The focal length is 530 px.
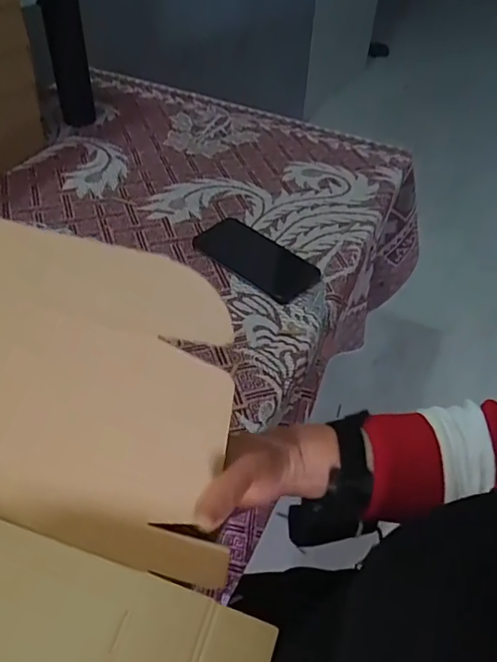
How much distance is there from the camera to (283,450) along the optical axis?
383mm

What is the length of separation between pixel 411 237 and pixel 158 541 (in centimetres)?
83.5

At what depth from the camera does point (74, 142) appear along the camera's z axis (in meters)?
0.846

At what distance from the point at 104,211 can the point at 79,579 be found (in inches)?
18.38

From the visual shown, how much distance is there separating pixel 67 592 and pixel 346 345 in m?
0.685

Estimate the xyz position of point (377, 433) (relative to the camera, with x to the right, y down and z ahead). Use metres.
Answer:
(0.106, 0.084, 0.433)

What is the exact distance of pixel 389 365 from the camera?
5.141 feet

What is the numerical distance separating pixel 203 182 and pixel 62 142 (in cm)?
24.9

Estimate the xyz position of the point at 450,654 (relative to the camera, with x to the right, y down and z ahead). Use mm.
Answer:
(111, 178, 291)

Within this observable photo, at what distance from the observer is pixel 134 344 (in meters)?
0.313

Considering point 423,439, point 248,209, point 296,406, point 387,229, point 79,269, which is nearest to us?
point 79,269

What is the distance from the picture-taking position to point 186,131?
0.902 meters

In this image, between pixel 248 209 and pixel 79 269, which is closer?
pixel 79 269

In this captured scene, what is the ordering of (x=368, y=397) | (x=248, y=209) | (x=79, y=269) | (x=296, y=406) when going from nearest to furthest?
(x=79, y=269) < (x=296, y=406) < (x=248, y=209) < (x=368, y=397)

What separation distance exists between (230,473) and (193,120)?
0.753m

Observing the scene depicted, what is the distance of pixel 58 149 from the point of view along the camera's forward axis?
823 mm

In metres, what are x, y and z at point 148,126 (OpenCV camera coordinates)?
(-0.171, -0.349, 0.903)

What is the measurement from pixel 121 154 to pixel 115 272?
2.013ft

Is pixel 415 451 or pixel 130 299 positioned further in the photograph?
pixel 415 451

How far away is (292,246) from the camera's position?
0.708 m

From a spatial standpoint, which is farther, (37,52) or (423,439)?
(37,52)

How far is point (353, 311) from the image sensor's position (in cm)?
99.6

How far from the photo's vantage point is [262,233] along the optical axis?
721 mm
